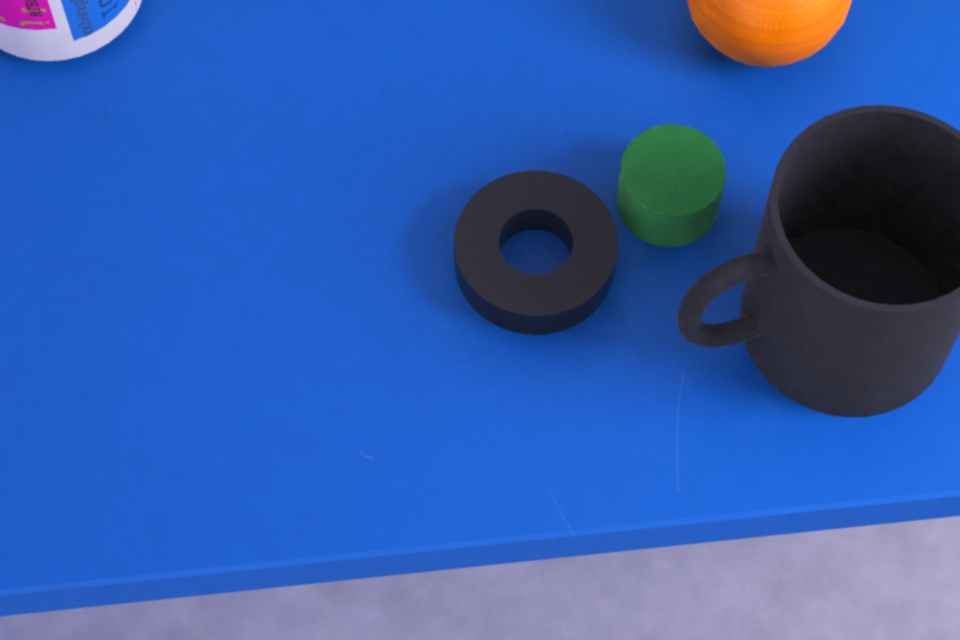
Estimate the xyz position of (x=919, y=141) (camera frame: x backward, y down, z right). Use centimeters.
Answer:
(-83.3, -7.2, 17.7)

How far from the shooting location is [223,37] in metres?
0.96

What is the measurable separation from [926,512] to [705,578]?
3.158 feet

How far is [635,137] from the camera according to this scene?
35.45 inches

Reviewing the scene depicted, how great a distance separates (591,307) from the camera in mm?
888

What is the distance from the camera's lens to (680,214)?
88.4 centimetres

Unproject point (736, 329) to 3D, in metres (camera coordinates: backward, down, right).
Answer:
(-0.861, 0.004, 0.107)

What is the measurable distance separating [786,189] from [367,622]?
1040 mm

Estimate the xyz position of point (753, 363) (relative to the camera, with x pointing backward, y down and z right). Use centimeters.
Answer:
(-88.6, 1.9, 11.7)

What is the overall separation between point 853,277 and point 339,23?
26.3cm

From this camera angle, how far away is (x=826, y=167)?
85.6 centimetres

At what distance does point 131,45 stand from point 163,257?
11.2 cm

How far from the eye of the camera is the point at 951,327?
817mm

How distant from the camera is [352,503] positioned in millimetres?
858

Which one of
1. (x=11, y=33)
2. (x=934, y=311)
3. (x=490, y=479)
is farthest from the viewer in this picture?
(x=11, y=33)

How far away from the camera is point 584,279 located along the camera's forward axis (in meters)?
0.88

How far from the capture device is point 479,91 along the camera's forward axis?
0.94 m

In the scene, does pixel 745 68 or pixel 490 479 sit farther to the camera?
pixel 745 68

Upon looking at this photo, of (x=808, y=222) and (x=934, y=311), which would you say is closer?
(x=934, y=311)

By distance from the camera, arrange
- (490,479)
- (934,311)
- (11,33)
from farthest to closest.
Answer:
1. (11,33)
2. (490,479)
3. (934,311)

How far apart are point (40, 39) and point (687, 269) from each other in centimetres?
30.6

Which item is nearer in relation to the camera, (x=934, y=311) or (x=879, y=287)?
(x=934, y=311)

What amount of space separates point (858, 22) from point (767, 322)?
18.8 cm
